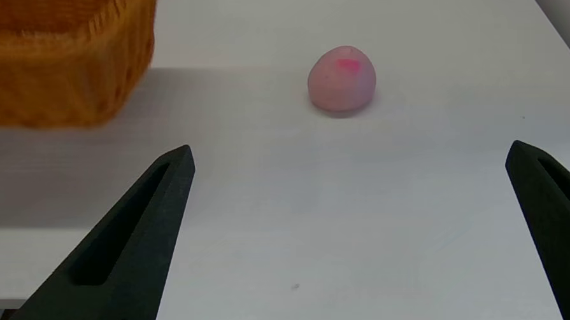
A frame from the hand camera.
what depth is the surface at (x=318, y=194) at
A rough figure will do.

It's roughly 0.32 meters from the lens.

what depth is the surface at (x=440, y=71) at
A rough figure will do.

It's roughly 0.42 meters from the lens.

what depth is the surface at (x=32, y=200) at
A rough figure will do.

It's roughly 0.33 meters from the lens.

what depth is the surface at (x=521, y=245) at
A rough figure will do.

It's roughly 0.28 meters from the lens.

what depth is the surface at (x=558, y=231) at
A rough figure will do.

It's roughly 0.09 meters from the lens.

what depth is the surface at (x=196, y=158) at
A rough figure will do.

It's roughly 0.35 meters from the lens.

